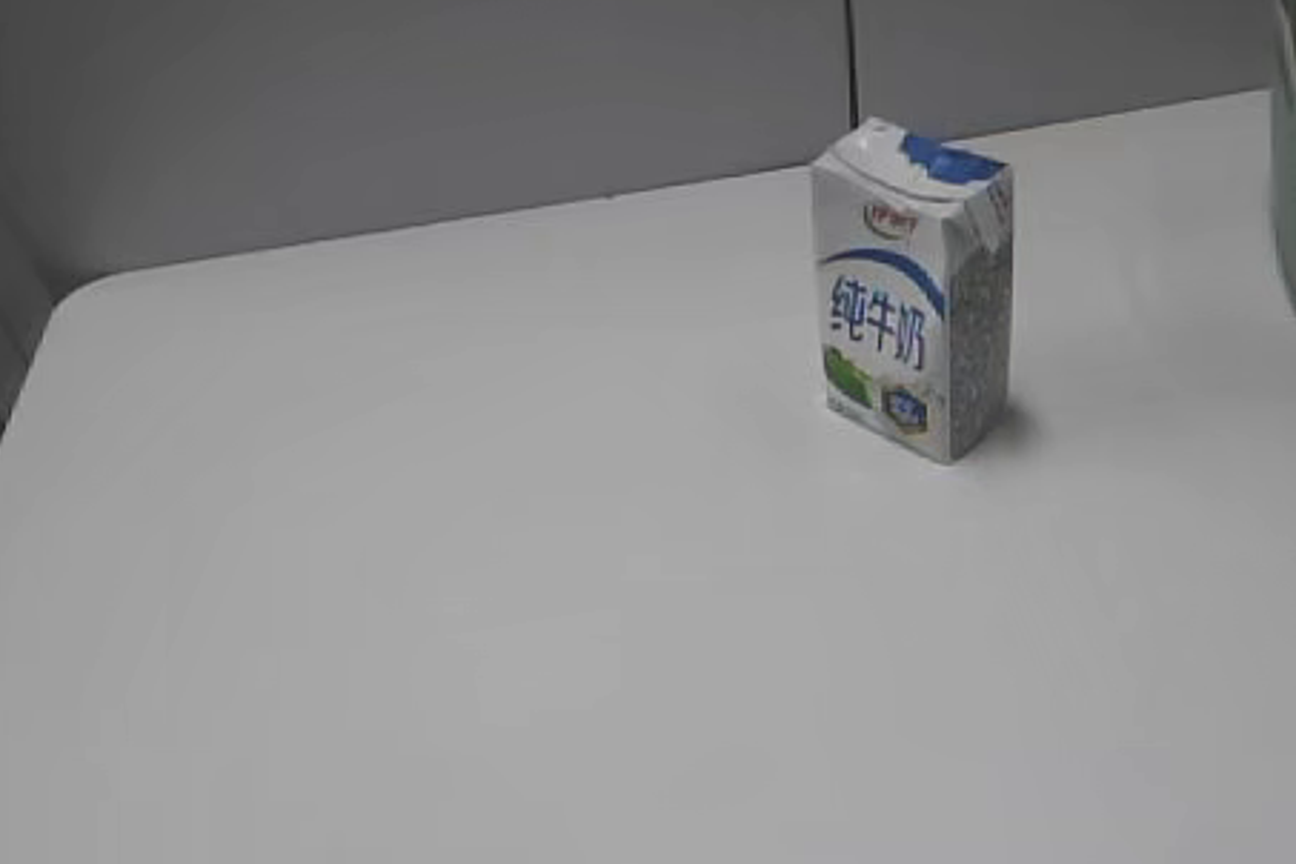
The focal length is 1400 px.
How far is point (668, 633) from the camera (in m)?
0.463
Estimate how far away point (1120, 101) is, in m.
0.688
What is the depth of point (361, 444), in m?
0.548
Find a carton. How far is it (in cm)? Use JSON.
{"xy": [911, 290], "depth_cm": 46.9}
